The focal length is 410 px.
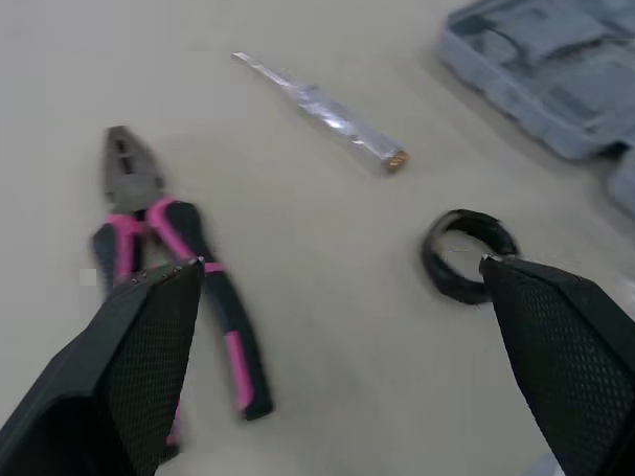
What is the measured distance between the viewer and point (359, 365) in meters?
0.155

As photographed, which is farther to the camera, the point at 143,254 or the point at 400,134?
the point at 400,134

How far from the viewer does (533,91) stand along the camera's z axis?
0.727 feet

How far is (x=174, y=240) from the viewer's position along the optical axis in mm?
165

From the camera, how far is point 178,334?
0.276 ft

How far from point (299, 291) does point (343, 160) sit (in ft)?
0.240

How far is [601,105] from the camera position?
8.58 inches

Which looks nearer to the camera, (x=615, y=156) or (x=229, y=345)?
(x=229, y=345)

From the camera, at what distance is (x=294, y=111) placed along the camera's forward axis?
0.218 m

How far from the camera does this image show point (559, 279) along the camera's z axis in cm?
7.7

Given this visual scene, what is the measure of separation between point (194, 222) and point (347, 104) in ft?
0.355

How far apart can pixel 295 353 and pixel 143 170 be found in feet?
0.359

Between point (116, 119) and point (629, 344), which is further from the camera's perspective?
point (116, 119)

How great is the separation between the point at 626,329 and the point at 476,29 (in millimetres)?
231

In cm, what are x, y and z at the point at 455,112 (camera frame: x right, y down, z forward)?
(7.4, -6.8, 22.1)

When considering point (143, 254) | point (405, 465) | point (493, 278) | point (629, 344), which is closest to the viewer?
point (629, 344)

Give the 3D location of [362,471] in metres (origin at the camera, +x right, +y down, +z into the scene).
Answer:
(0.015, 0.078, 0.137)

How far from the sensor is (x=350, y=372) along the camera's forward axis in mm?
153

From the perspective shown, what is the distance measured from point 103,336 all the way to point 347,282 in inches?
4.65

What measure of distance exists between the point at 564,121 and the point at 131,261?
0.724ft

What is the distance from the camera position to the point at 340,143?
0.685ft

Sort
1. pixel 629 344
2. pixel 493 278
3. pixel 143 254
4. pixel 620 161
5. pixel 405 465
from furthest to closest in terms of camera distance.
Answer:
1. pixel 620 161
2. pixel 143 254
3. pixel 405 465
4. pixel 493 278
5. pixel 629 344

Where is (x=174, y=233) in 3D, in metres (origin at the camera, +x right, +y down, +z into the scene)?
(-0.059, -0.002, 0.166)
